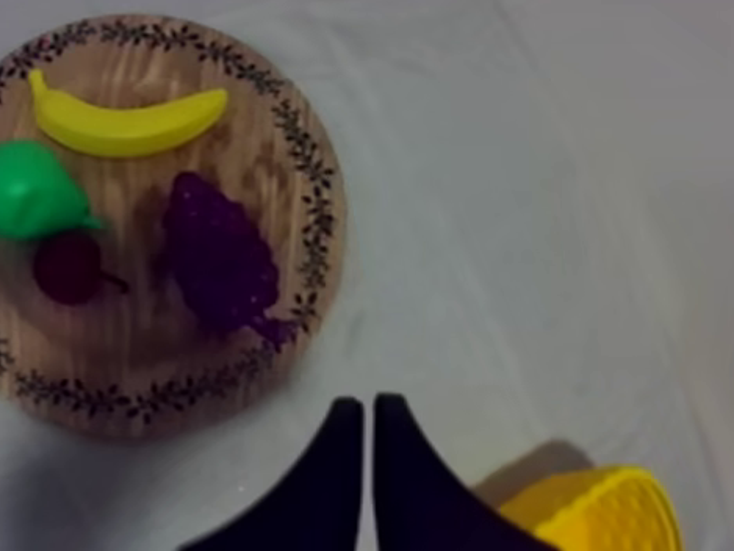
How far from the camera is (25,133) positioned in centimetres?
36.5

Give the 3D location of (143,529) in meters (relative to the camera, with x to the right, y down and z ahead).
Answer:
(-0.148, 0.166, 0.355)

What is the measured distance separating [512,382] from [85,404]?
0.325 meters

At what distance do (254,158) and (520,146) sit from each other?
0.792ft

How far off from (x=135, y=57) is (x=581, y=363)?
17.56 inches

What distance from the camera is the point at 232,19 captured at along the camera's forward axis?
17.37 inches

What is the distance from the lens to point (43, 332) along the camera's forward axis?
35.0 centimetres

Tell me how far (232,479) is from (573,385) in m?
0.299

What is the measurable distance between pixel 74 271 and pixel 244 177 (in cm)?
14.3

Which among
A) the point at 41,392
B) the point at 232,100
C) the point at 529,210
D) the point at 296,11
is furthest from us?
the point at 529,210

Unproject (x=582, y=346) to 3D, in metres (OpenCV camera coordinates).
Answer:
(0.192, 0.064, 0.517)

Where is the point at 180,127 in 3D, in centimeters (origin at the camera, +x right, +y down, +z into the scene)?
(-12.4, -9.8, 38.2)

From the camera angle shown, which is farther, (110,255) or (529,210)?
(529,210)

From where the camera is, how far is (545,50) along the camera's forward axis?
0.553 meters

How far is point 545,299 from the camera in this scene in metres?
0.508

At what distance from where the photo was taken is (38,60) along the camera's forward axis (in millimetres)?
373

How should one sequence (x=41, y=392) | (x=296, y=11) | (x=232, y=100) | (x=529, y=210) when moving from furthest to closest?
1. (x=529, y=210)
2. (x=296, y=11)
3. (x=232, y=100)
4. (x=41, y=392)

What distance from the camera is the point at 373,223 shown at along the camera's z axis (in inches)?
18.03

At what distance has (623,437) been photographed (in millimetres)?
520

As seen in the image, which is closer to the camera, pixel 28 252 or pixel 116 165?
pixel 28 252

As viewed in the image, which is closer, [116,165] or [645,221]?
[116,165]

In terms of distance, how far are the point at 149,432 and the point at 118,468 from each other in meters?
0.035

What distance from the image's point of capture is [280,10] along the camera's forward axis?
458 mm
